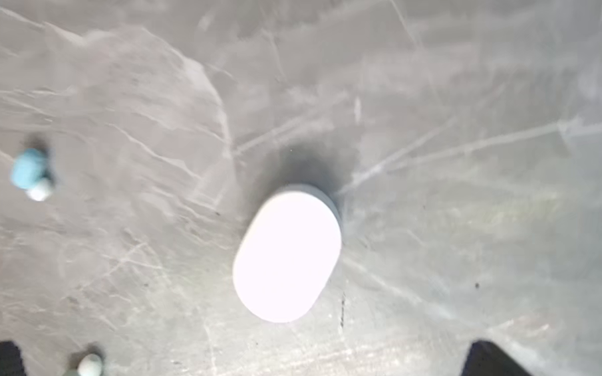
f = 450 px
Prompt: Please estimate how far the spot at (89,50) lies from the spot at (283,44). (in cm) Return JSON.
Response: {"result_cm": 10.6}

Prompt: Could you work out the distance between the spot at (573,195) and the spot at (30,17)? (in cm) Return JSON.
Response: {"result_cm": 28.2}

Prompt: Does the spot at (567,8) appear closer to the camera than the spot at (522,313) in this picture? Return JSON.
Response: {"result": true}

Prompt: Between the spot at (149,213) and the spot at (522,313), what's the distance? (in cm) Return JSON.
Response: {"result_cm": 18.5}

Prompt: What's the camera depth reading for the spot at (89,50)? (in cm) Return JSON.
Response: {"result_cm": 22.2}

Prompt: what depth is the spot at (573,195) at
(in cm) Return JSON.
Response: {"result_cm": 21.8}

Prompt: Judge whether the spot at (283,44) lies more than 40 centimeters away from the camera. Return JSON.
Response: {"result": false}

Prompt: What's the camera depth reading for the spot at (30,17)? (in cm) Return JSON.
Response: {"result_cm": 22.1}

